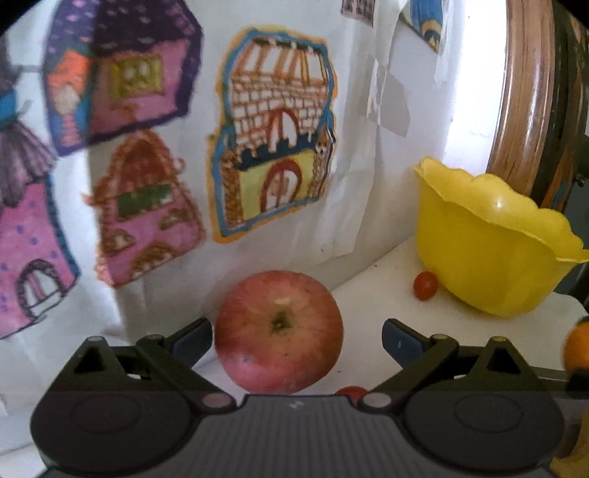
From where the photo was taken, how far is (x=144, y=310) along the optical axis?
10.3 cm

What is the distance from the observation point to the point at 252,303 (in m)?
0.126

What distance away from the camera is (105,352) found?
0.074 m

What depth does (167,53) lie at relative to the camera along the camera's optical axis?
0.216ft

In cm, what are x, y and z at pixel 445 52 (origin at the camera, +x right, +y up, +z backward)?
(17.0, 23.3, -21.3)

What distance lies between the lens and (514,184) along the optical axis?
269 millimetres

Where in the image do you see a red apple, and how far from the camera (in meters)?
[279, 331], 0.121 meters

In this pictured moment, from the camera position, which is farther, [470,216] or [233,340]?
[470,216]

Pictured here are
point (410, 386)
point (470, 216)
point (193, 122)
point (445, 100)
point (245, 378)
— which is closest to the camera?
point (410, 386)

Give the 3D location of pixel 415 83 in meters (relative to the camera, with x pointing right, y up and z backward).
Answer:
(0.109, 0.159, -0.198)

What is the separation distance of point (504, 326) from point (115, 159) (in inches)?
11.92

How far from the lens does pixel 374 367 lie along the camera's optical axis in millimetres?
165

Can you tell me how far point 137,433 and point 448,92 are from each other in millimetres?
394

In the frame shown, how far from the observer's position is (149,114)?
0.240 ft

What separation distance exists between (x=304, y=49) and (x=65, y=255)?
0.447 feet

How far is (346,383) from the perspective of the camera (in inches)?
6.05

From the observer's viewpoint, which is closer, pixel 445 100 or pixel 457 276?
pixel 457 276

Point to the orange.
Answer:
[576,348]

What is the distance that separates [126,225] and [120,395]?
5.9cm

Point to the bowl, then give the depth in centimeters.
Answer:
(491, 251), 16.2 centimeters
